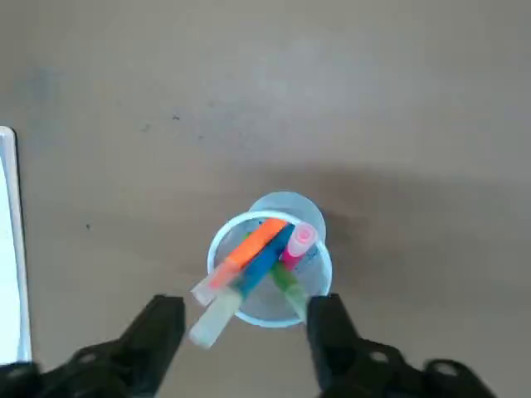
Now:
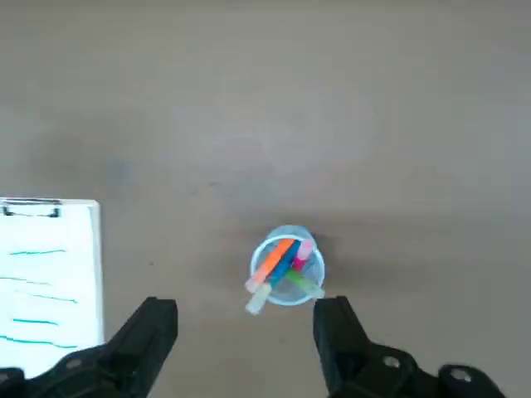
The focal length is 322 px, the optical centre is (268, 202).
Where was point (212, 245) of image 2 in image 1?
[171, 210]
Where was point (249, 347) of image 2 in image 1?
[215, 355]
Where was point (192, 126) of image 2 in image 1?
[147, 19]
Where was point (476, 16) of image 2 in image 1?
out of view
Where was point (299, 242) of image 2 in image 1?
[292, 226]
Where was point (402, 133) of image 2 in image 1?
[502, 52]
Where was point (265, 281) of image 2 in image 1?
[229, 287]
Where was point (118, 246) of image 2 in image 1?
[41, 198]
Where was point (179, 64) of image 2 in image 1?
out of view
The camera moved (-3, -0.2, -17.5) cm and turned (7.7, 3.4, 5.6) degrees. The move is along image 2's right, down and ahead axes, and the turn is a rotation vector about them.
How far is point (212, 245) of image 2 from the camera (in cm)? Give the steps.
Same point in image 1: (171, 210)
Lens distortion: small
With the camera's turn undone = (171, 210) rotated by (-7.7, -3.4, -5.6) degrees = (152, 265)
Disparity in x = 152 - 212 = -60 px
Pixels from centre = 152 - 268 = -116 px
Depth = (focal length * move right - pixels from centre * move ahead) / disparity = (322 * (-3) - (-116) * (-17.5)) / (-60) = (-966 - 2030) / (-60) = -2996 / (-60) = 49.9 cm
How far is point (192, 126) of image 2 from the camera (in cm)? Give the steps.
Same point in image 1: (147, 19)
Lens distortion: small
With the camera's turn undone = (147, 19) rotated by (-7.7, -3.4, -5.6) degrees = (118, 81)
Disparity in x = 118 - 192 = -74 px
Pixels from centre = 118 - 268 = -150 px
Depth = (focal length * move right - pixels from centre * move ahead) / disparity = (322 * (-3) - (-150) * (-17.5)) / (-74) = (-966 - 2625) / (-74) = -3591 / (-74) = 48.5 cm
